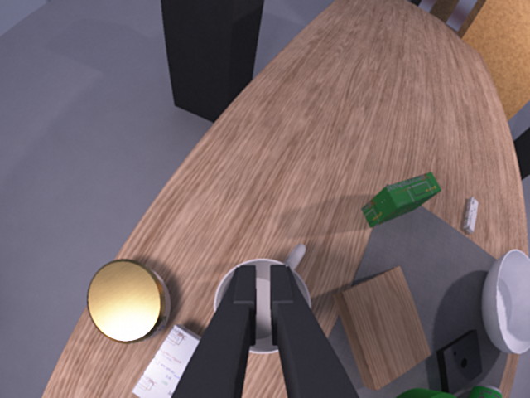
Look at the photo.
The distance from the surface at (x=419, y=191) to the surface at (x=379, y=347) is 183 millimetres.
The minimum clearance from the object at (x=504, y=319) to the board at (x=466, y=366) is 14 millimetres.
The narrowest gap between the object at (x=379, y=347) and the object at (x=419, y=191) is 59 millimetres.
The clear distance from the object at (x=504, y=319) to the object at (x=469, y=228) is 63 millimetres.
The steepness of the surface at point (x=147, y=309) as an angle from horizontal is 0°.
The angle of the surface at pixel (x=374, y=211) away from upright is 0°.
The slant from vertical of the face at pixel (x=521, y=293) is 43°.
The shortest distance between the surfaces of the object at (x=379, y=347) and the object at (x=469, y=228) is 182 millimetres.
